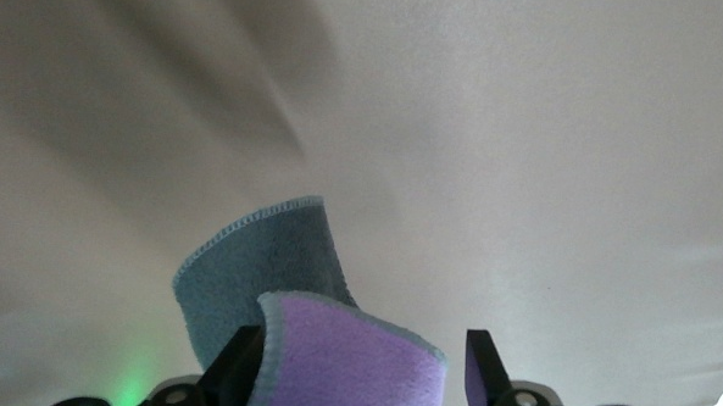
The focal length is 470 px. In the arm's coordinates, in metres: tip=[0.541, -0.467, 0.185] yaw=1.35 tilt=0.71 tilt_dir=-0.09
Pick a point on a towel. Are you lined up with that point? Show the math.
Towel: at (345, 400)
Where the gripper would land if it went straight down: (341, 77)
Gap right in the image ~ -0.005 m
Gap up in the image ~ 0.019 m (measured in the arm's xy plane; from this camera angle, the point appears below the landing spot)
Image right, in the arm's axes = (cos(yaw), sin(yaw)) = (cos(1.35), sin(1.35)) = (0.219, 0.976)
Image up, in the arm's axes = (-sin(yaw), cos(yaw)) = (-0.976, 0.219)
Move = gap right * image right + gap up * image up = -0.005 * (0.219, 0.976) + 0.019 * (-0.976, 0.219) = (-0.020, -0.001) m
New position = tip + move = (0.541, -0.467) + (-0.020, -0.001) = (0.521, -0.468) m
Distance to move = sqrt((-0.020)**2 + (-0.001)**2) = 0.02002 m
Lined up (within 0.02 m)? 0.02002 >= 0.02, so no
